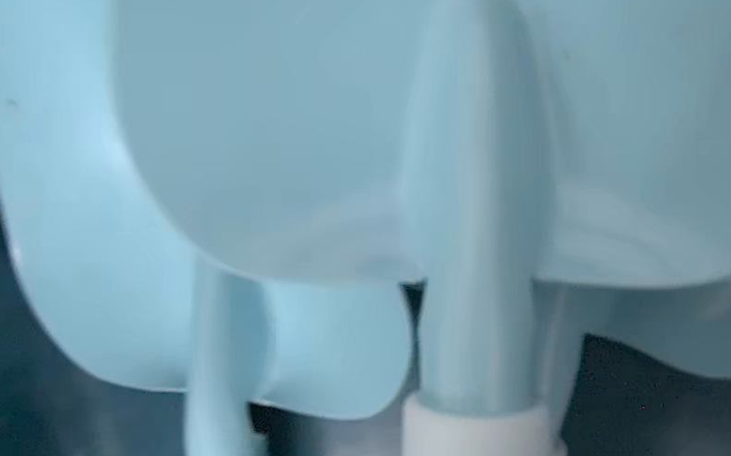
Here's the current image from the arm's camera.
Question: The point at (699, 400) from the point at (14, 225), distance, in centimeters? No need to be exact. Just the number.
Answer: 11

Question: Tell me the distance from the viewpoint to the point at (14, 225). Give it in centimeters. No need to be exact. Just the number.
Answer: 12

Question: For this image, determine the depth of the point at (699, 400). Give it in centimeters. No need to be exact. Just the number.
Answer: 9

